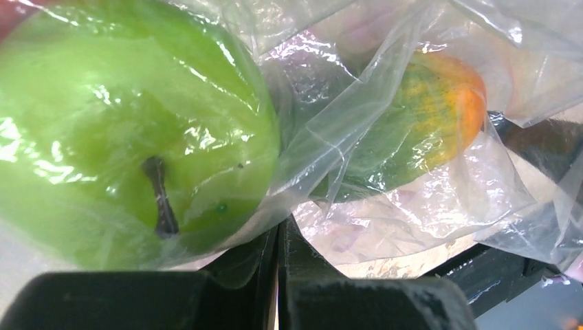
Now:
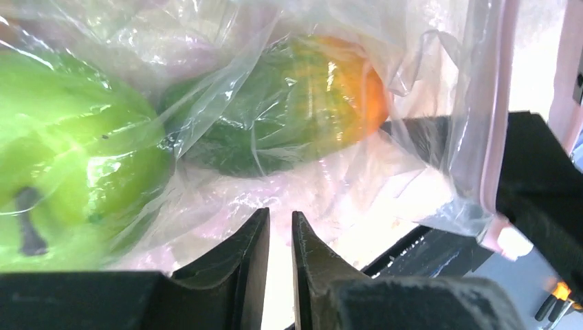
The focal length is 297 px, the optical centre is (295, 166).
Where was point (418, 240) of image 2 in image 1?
[466, 263]
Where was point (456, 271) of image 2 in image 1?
[491, 298]
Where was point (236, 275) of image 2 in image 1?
on the gripper
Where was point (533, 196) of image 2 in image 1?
moved
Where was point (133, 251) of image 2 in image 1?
hidden
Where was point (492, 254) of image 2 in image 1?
[528, 287]
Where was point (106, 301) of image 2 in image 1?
on the gripper
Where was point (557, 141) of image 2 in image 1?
out of view
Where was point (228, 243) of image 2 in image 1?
on the gripper
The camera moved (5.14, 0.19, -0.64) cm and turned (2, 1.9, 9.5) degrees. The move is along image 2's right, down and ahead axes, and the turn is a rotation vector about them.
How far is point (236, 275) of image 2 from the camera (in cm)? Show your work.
Same point in image 1: it moves with the camera, so can't triangulate
Depth ≈ 7.2 cm
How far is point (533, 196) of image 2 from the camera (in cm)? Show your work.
Same point in image 1: it moved, so can't triangulate
Depth ≈ 10.4 cm
